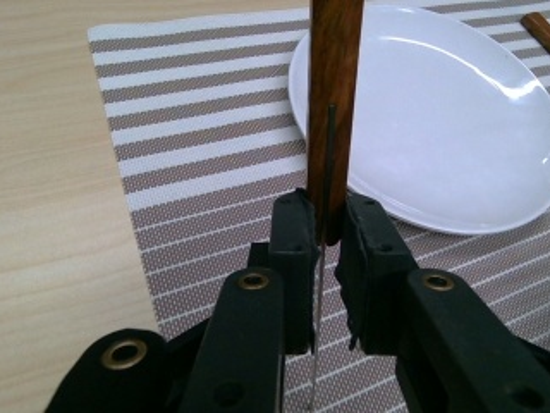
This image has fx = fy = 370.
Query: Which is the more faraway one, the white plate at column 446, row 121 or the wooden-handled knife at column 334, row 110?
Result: the white plate
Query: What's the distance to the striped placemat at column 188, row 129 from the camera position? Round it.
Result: 24 centimeters
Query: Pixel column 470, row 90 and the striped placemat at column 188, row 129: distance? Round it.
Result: 21 centimeters
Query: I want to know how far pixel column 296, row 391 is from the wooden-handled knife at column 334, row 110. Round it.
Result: 14 centimeters
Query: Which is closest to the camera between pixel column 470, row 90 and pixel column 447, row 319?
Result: pixel column 447, row 319
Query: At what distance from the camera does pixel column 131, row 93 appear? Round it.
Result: 25 centimeters
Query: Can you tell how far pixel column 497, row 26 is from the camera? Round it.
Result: 33 centimeters
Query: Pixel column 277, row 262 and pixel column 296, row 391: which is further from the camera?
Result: pixel column 296, row 391
